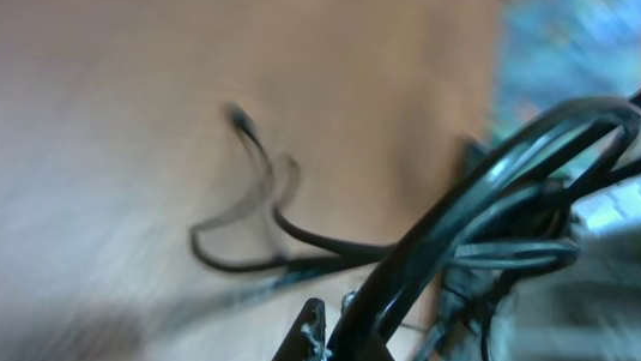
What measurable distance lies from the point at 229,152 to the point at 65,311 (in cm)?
19.7

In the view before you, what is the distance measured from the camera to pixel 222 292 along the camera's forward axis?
1.227ft

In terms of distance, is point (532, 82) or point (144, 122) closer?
point (144, 122)

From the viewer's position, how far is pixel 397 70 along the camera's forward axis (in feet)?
1.911

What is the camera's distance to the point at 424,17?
654 millimetres

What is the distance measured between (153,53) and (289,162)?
0.584ft

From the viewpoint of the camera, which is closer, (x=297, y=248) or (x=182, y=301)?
(x=182, y=301)

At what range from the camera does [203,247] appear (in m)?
0.377

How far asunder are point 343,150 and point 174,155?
0.661ft

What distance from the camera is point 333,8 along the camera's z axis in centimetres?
55.0

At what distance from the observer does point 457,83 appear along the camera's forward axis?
65.2 cm

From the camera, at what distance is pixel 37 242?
0.315m

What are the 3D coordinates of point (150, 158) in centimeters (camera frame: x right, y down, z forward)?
(-15.9, -2.0, 37.4)

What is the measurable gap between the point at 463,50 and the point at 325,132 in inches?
14.39

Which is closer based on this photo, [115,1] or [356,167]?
[115,1]

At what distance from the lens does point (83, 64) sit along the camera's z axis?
0.367 m

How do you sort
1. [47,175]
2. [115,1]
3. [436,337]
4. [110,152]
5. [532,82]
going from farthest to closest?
1. [532,82]
2. [436,337]
3. [115,1]
4. [110,152]
5. [47,175]

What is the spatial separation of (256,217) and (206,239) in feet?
0.185

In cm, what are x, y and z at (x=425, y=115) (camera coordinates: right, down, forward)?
(16.2, -9.9, 58.9)

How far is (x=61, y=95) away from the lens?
13.85 inches

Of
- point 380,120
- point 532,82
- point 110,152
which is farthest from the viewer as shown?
point 532,82

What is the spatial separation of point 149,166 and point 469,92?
52.6 centimetres

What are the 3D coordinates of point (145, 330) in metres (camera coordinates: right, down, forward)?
(-0.148, 0.127, 0.335)
